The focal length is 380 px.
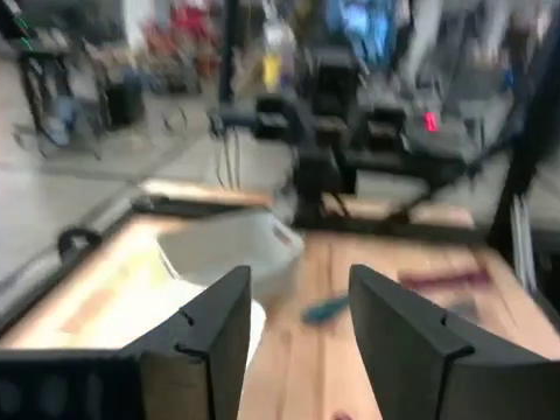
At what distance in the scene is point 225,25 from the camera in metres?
1.022

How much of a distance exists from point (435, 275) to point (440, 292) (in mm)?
38

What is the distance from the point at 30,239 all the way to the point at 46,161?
1359 millimetres

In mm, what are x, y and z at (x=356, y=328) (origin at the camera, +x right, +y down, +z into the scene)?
(20, 31, 99)

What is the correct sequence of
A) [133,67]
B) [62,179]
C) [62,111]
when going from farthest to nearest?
[133,67] → [62,111] → [62,179]

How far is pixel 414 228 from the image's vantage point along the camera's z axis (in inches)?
27.93

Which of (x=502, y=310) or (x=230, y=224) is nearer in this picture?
(x=502, y=310)

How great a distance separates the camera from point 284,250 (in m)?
0.541

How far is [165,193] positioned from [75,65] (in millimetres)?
3515

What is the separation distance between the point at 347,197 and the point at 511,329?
0.420 m

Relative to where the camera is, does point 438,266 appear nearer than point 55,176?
Yes

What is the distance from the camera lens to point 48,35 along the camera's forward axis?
3414 millimetres

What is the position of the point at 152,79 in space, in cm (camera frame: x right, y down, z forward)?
(-147.4, -149.7, 430.0)

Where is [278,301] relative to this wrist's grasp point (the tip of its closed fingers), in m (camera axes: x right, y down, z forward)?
(-0.009, 0.107, 0.415)

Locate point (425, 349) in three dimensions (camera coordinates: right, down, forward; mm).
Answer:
(25, 24, 64)

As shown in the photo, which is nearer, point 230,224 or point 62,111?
point 230,224

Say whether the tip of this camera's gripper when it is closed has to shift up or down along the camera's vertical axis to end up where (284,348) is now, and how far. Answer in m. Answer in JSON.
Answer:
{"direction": "down", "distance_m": 0.146}

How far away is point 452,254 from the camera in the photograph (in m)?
0.631

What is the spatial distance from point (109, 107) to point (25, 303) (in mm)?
3735

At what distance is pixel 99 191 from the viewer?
2.741 metres

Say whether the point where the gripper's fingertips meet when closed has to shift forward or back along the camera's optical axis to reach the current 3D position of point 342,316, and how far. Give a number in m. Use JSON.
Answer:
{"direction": "forward", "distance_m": 0.391}

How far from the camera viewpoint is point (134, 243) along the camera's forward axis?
2.120 ft

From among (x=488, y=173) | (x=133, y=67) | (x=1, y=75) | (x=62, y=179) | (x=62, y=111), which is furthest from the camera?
(x=1, y=75)

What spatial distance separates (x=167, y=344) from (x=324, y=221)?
670 mm

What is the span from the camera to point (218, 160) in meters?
3.209

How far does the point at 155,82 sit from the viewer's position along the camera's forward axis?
431.5 cm

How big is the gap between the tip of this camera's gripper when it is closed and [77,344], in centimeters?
44.6
